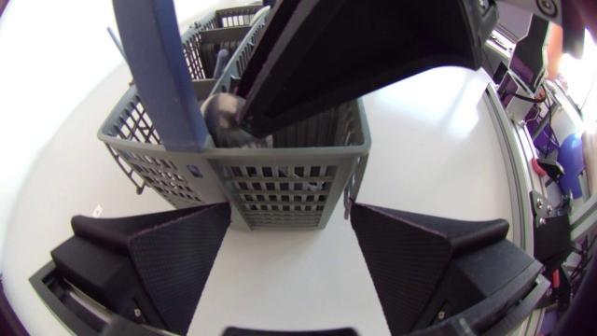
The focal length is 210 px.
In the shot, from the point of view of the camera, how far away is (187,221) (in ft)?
0.205

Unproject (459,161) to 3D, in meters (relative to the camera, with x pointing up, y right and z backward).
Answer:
(-0.013, 0.222, -0.211)

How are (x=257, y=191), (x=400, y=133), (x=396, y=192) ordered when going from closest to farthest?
(x=257, y=191), (x=396, y=192), (x=400, y=133)

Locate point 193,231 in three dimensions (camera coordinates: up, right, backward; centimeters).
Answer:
(-2.8, -3.4, -6.6)

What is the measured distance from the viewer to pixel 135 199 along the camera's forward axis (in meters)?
0.189

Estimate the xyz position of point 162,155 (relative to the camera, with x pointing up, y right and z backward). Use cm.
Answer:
(-0.1, -5.6, -8.2)

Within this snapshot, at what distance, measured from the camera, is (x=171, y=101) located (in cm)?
6.0

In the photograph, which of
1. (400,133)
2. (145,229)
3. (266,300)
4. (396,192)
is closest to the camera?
(145,229)

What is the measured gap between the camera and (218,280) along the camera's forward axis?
147mm

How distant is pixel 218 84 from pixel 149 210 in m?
0.162

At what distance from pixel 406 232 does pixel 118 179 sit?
0.294 meters

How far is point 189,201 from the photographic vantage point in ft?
0.435

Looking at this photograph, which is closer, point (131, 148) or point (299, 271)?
point (131, 148)

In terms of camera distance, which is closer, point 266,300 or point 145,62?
point 145,62

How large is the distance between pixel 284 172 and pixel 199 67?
0.176 metres

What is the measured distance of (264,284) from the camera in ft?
0.481

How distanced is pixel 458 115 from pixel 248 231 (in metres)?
0.355

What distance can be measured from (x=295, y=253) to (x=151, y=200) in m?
0.160

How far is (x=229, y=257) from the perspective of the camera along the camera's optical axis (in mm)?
160

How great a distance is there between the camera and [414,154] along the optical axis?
221 mm

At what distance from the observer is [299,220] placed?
0.459ft

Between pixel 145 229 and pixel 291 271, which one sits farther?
pixel 291 271

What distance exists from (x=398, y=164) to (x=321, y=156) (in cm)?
17.6
